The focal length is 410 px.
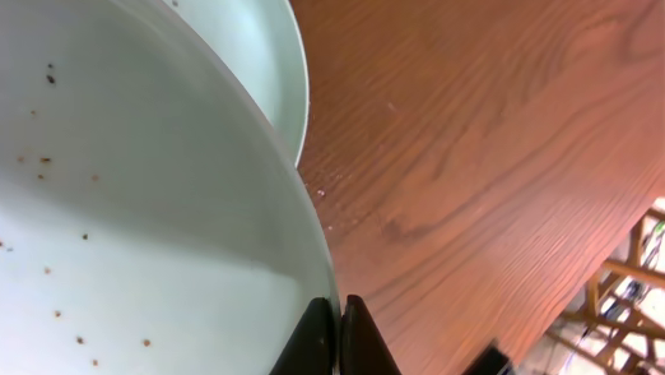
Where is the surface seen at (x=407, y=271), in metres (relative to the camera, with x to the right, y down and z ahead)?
(0.056, 0.062, 0.310)

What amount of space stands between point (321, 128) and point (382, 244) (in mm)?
98

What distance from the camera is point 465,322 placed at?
36.8 centimetres

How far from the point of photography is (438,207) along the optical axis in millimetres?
312

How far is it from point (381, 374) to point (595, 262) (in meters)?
0.522

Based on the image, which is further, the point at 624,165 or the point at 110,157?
the point at 624,165

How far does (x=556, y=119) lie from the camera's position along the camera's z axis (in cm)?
36.7

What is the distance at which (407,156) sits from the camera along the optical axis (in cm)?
28.2

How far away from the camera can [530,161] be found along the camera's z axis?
363 mm

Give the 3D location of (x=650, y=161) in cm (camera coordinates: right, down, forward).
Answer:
(38.6, -3.2, 49.8)

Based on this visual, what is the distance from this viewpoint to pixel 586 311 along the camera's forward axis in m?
1.709

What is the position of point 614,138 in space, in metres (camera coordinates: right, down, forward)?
(0.300, -0.052, 0.436)

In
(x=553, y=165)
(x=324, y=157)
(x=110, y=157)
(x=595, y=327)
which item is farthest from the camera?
(x=595, y=327)

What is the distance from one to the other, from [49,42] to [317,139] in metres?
0.151

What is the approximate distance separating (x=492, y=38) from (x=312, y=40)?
0.150 meters

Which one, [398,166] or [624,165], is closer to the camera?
[398,166]

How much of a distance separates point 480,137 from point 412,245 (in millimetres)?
100

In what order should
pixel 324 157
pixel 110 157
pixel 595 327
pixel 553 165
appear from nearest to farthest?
pixel 110 157 → pixel 324 157 → pixel 553 165 → pixel 595 327

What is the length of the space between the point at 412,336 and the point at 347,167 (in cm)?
16.0

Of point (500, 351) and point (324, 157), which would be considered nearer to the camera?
point (324, 157)

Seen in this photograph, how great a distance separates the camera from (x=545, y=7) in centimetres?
32.3

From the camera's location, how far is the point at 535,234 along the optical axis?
0.395 m

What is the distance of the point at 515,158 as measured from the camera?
0.349 meters
